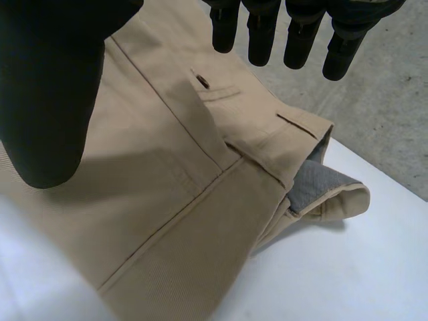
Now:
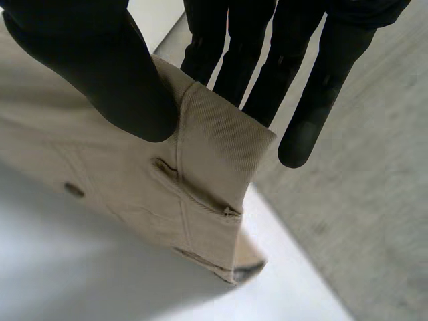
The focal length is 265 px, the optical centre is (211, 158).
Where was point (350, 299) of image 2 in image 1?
out of view
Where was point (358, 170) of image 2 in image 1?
out of view
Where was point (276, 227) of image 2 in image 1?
[369, 170]
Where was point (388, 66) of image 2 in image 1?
out of view
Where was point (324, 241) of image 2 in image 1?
out of view
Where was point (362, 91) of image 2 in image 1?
out of view
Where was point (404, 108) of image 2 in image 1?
out of view
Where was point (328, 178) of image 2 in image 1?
out of view
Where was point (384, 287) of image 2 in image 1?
out of view
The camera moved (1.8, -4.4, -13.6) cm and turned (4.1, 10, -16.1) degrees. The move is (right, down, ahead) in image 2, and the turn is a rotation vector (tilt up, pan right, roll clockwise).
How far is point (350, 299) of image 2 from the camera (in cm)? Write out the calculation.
In image 1: out of view, so can't triangulate
Estimated depth ≈ 58.2 cm
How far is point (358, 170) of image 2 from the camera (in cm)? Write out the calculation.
In image 1: out of view, so can't triangulate
Estimated depth ≈ 59.0 cm
